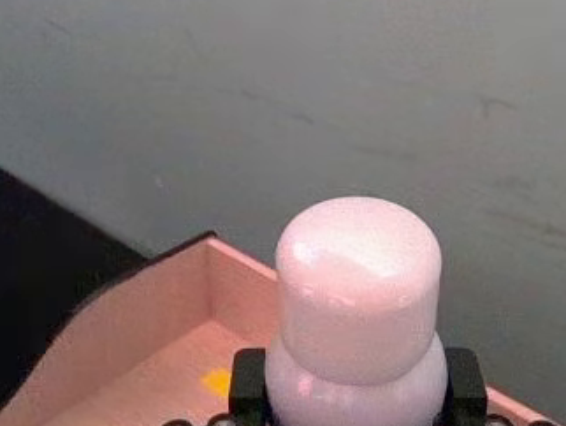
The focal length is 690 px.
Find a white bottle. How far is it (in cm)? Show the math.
Position in the image: (355, 372)
Opposite edges: (267, 363), (444, 354)
Apparent size = √((444 − 267)² + (363 − 354)²) = 177 px
Actual size ≈ 3.7 cm
Depth = focal length × actual size ÷ apparent size = 690 × 3.7 ÷ 177 = 14.4 cm
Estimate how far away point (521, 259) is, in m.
0.364
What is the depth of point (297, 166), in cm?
44.9
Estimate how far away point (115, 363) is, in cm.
35.3
